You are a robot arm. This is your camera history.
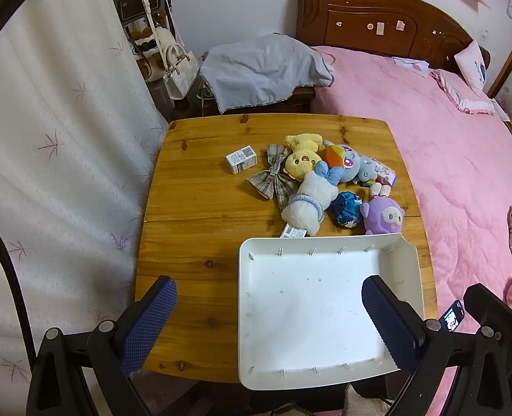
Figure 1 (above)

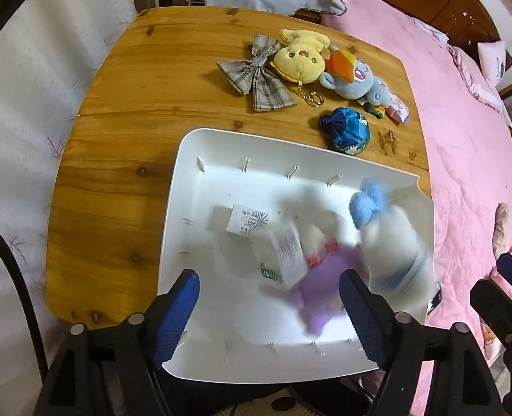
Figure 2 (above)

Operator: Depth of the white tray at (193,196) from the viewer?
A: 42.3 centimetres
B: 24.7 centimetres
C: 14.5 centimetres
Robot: B
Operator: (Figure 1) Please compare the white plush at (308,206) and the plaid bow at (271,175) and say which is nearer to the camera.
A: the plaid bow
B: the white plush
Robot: B
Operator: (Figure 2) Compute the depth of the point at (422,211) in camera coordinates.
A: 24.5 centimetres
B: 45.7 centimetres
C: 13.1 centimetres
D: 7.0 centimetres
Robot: A
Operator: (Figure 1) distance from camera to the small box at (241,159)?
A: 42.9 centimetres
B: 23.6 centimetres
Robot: A
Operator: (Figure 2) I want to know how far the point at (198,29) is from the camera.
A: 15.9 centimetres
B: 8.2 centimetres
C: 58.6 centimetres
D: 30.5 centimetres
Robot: D
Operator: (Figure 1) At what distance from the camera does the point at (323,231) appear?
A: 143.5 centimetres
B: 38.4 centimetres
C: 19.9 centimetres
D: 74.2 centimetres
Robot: B
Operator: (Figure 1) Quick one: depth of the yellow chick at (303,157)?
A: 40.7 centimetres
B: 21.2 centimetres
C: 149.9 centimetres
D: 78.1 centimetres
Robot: A
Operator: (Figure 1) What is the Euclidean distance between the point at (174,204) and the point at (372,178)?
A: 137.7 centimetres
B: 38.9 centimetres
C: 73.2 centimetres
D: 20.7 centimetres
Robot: B
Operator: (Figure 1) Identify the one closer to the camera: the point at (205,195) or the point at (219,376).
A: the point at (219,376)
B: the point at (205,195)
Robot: A
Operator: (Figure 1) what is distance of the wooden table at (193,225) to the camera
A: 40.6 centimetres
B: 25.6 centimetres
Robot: A
